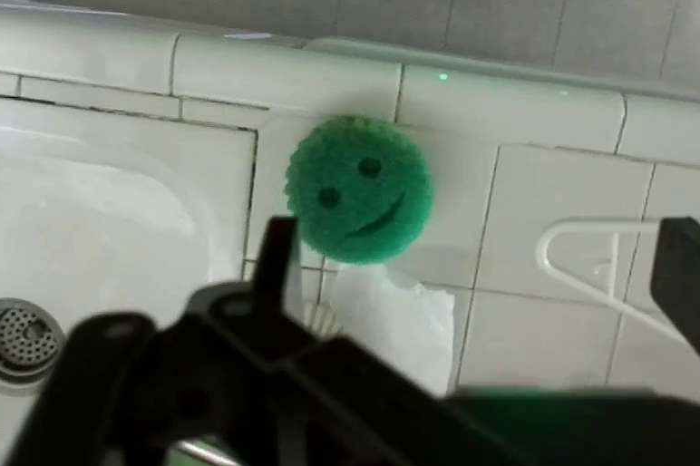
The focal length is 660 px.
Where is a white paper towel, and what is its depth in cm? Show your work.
Pixel: (396, 325)
Endpoints: (328, 293), (453, 348)
Apparent span = √((453 − 328)² + (348 − 293)²) = 137 px
True span ≈ 9.7 cm
Distance = focal length × true span ÷ apparent span = 660 × 9.7 ÷ 137 = 46.7 cm
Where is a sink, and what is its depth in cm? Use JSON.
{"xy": [43, 201], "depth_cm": 66.5}
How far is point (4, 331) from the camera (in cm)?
70.8
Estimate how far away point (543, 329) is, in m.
0.492
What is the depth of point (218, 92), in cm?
45.3
